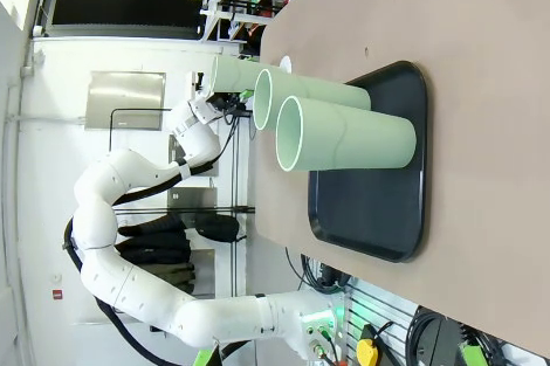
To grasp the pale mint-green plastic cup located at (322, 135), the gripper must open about 73 mm.
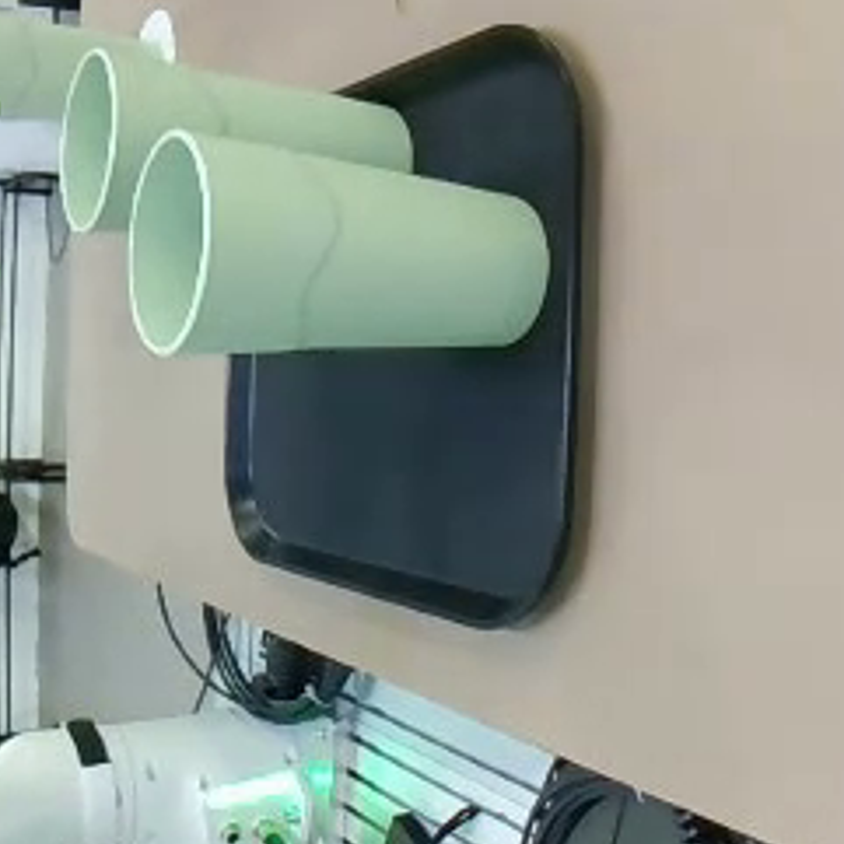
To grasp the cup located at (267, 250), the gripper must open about 73 mm.
